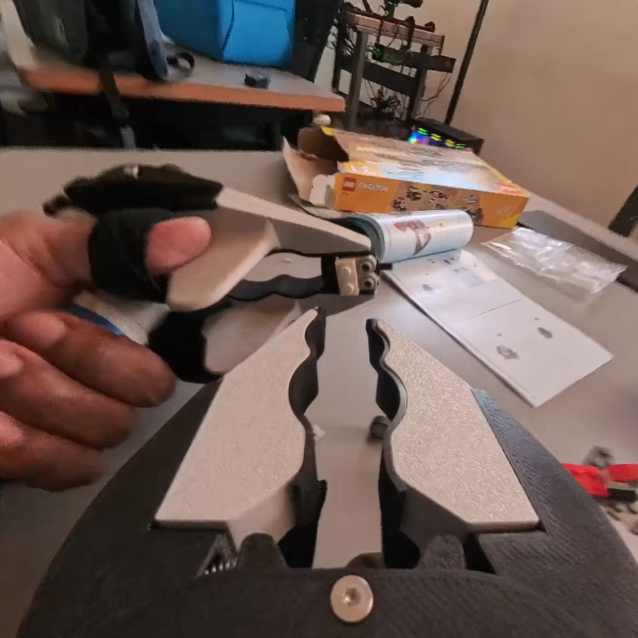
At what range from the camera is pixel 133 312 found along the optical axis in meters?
0.160

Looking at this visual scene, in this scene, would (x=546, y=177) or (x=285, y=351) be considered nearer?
(x=285, y=351)

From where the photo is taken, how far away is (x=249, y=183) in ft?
1.609

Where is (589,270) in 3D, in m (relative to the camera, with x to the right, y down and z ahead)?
(0.326, -0.057, 0.412)

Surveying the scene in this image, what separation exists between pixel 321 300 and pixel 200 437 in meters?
0.099

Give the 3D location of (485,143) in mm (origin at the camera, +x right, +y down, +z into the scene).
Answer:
(1313, -1352, 2840)

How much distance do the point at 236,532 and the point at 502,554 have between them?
0.149ft

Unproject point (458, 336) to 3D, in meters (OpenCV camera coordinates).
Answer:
(0.119, 0.016, 0.294)

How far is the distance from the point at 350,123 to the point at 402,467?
2.937m

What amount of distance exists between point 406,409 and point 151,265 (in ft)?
0.348

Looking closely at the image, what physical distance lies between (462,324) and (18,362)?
288 millimetres

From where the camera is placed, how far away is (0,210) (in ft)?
1.172

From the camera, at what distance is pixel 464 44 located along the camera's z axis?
2784mm

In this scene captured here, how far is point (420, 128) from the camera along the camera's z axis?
253.7cm

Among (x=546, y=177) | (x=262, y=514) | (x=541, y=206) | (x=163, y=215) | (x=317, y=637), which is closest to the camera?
(x=317, y=637)

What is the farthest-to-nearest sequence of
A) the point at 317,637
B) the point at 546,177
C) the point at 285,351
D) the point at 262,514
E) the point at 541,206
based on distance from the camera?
the point at 546,177 → the point at 541,206 → the point at 285,351 → the point at 262,514 → the point at 317,637

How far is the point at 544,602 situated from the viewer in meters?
0.045

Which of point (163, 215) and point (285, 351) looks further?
point (163, 215)

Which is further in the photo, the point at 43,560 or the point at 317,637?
the point at 43,560

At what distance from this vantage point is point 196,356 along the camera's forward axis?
0.551ft

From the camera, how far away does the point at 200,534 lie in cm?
6.1

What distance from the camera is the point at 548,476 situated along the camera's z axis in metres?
0.067
